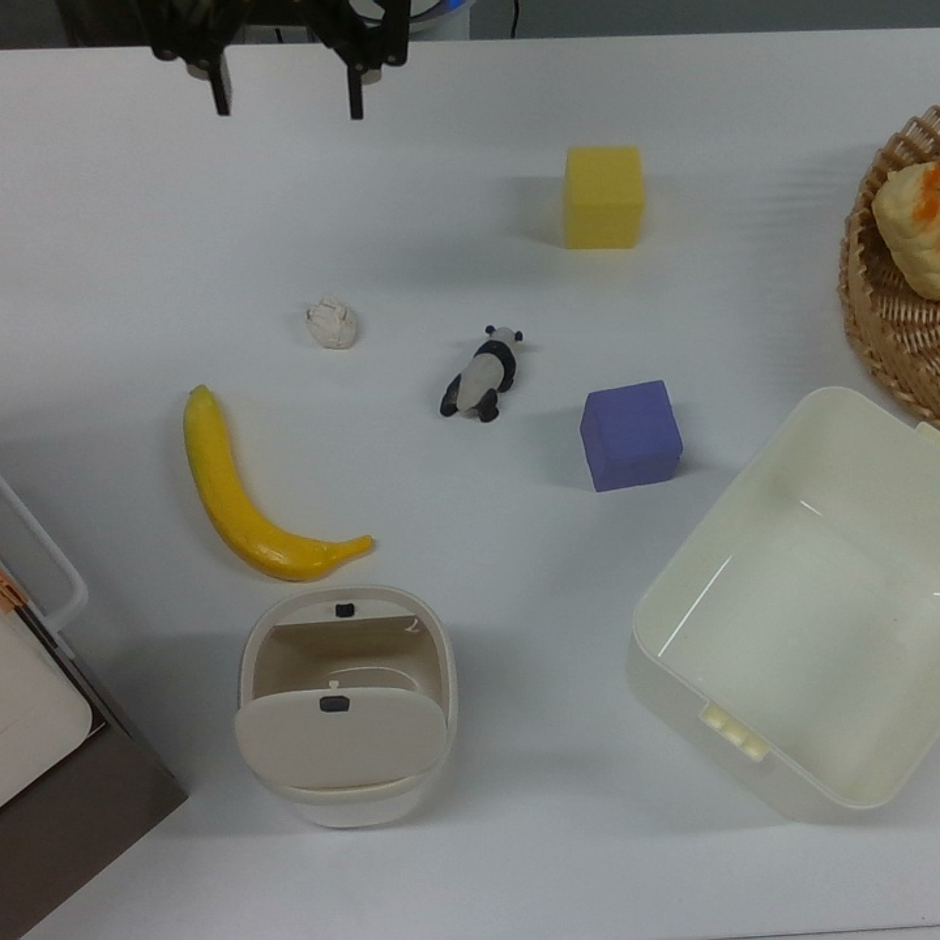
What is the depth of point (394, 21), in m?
0.602
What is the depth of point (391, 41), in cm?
61.4
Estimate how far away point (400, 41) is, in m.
0.615
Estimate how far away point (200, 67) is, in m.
0.629
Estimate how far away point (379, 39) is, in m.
0.626
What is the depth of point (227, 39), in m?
0.605
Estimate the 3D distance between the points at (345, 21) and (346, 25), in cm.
0.2
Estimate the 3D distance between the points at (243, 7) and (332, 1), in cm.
4.5
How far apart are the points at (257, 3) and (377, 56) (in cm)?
7.1
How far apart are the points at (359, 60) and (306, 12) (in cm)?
4.7
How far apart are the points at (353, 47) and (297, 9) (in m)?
0.041
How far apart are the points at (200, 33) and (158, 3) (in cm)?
3.8
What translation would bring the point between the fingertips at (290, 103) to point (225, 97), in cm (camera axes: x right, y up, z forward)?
-3.5, -0.1, -1.3
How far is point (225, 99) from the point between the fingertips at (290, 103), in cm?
3.7
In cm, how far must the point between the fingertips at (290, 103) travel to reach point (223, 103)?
3.8
